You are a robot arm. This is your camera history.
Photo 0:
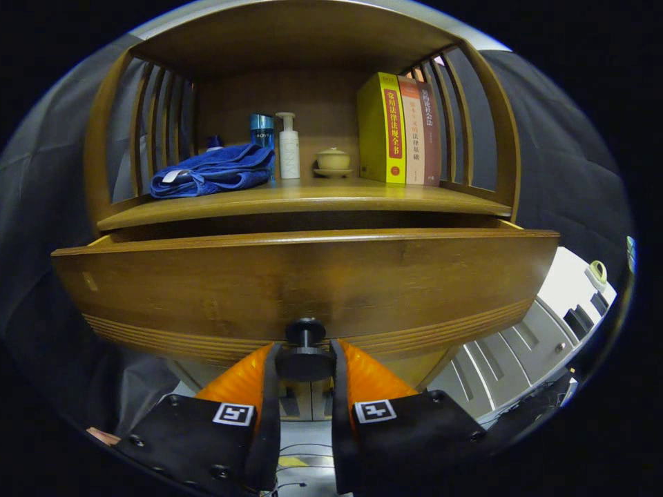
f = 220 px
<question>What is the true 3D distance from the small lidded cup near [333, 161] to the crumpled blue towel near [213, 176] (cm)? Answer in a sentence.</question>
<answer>distance from the small lidded cup near [333, 161] to the crumpled blue towel near [213, 176] is roughly 27.6 cm</answer>
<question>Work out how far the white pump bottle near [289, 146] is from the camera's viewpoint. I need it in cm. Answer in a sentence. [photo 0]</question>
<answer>The camera is separated from the white pump bottle near [289, 146] by 46.0 cm.</answer>
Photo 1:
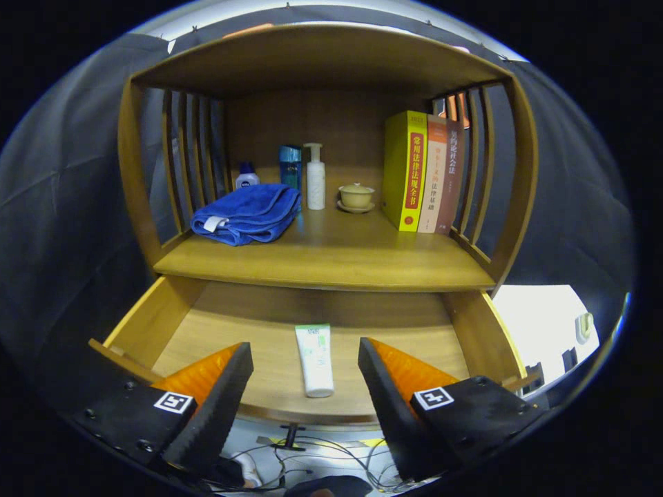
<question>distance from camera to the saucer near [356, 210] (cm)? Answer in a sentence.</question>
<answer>In camera coordinates, the saucer near [356, 210] has a depth of 50.9 cm.</answer>
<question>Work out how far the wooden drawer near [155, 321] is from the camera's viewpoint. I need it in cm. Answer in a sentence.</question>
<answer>The wooden drawer near [155, 321] is at a depth of 23.3 cm.</answer>
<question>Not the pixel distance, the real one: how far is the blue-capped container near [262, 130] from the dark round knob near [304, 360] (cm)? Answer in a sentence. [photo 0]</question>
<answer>The blue-capped container near [262, 130] and the dark round knob near [304, 360] sit about 50.7 cm from each other.</answer>
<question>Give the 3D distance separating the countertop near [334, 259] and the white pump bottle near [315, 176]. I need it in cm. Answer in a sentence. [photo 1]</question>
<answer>The direct distance between the countertop near [334, 259] and the white pump bottle near [315, 176] works out to 30.3 cm.</answer>
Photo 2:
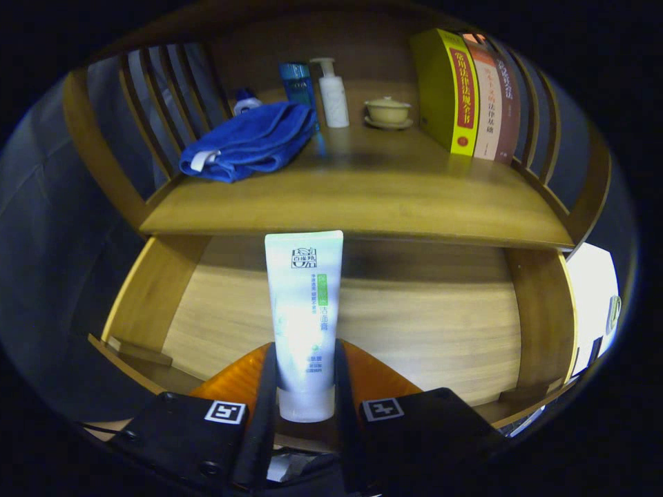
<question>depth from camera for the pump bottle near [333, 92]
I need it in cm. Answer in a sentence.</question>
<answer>The distance between the lens and the pump bottle near [333, 92] is 32.0 cm.</answer>
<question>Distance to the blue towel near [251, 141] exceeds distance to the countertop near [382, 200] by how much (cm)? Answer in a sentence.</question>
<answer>The blue towel near [251, 141] is more remote from the camera than the countertop near [382, 200] by 3.7 cm.</answer>
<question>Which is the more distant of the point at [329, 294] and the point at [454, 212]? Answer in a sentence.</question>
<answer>From the camera's viewpoint, the farther of the point at [329, 294] and the point at [454, 212] is the point at [454, 212].</answer>
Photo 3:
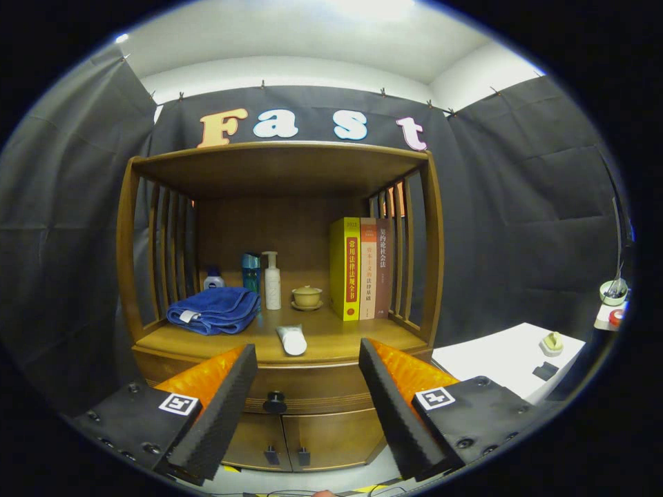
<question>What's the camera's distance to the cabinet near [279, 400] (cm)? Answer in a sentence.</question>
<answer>Seen from the camera, the cabinet near [279, 400] lies at a depth of 25.8 cm.</answer>
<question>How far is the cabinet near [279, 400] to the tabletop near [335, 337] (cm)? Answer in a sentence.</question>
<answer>The distance separating the cabinet near [279, 400] and the tabletop near [335, 337] is roughly 17.8 cm.</answer>
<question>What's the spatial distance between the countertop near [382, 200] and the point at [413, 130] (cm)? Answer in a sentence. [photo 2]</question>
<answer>A string stretched from the countertop near [382, 200] to the point at [413, 130] would measure 28.9 cm.</answer>
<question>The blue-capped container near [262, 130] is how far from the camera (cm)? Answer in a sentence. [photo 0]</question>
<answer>The blue-capped container near [262, 130] appears at a camera distance of 41.7 cm.</answer>
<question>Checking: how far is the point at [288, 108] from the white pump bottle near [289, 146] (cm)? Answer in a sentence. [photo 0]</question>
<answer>As the crow flies, the point at [288, 108] to the white pump bottle near [289, 146] is 13.1 cm.</answer>
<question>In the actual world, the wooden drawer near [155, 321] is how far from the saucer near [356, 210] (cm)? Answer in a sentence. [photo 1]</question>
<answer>Between the wooden drawer near [155, 321] and the saucer near [356, 210], the distance is 47.7 cm.</answer>
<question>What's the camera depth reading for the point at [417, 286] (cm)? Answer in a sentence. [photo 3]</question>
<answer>The point at [417, 286] is at a depth of 93.7 cm.</answer>
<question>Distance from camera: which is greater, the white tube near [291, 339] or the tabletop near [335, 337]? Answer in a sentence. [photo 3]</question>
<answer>Checking the white tube near [291, 339] against the tabletop near [335, 337], the farther from the camera turns out to be the tabletop.</answer>
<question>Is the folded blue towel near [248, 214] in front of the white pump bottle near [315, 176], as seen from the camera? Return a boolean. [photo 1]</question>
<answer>true</answer>
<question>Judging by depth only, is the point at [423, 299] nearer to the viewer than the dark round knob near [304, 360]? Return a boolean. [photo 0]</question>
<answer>false</answer>
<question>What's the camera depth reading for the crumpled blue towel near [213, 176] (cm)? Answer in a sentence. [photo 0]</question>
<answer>The estimated depth of the crumpled blue towel near [213, 176] from the camera is 25.6 cm.</answer>
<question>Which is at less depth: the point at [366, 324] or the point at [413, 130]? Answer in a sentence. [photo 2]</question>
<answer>Between the point at [366, 324] and the point at [413, 130], the one closer to the camera is the point at [366, 324].</answer>
